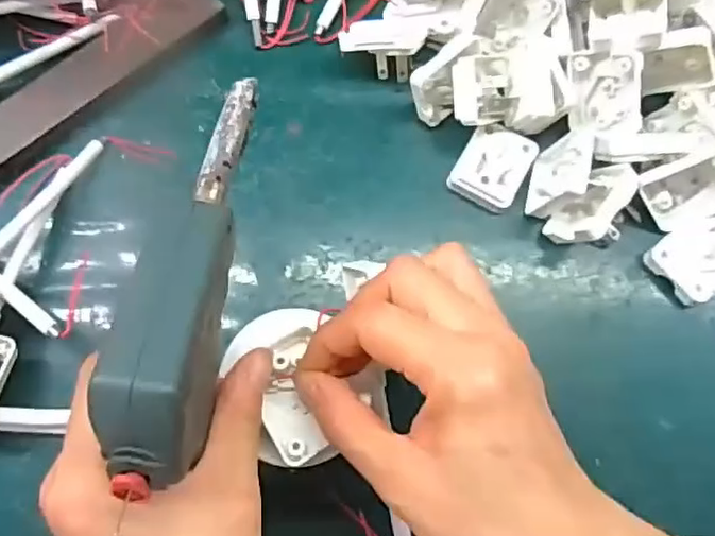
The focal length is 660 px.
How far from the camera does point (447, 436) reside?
0.743 feet

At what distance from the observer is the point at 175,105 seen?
39.3 cm

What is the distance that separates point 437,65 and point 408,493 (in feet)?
0.780

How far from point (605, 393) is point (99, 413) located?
0.882ft

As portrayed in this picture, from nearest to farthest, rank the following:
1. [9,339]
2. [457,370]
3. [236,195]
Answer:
[457,370], [9,339], [236,195]

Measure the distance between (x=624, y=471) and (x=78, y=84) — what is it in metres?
0.368

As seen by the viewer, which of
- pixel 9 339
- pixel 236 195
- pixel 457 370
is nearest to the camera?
pixel 457 370

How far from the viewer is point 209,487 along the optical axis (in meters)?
0.230

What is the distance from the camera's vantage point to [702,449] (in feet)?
1.190

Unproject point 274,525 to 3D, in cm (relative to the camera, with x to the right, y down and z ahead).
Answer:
(-6.0, 17.9, 47.4)

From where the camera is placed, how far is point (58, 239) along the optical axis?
376 mm

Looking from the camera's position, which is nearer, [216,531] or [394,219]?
[216,531]

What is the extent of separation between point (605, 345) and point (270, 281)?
0.183m

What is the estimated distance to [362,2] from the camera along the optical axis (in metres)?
0.416

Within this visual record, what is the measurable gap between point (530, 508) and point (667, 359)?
189mm

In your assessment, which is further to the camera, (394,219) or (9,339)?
(394,219)

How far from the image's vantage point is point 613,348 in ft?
1.218

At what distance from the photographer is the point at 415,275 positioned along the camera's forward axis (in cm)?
26.2

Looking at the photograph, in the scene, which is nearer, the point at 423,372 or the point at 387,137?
the point at 423,372

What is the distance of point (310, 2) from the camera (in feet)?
1.364

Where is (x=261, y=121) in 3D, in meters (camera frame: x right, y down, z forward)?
(-0.059, -0.090, 0.392)

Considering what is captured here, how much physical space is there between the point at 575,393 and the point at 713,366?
79mm

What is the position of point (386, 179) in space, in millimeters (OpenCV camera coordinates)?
(16, -52, 387)
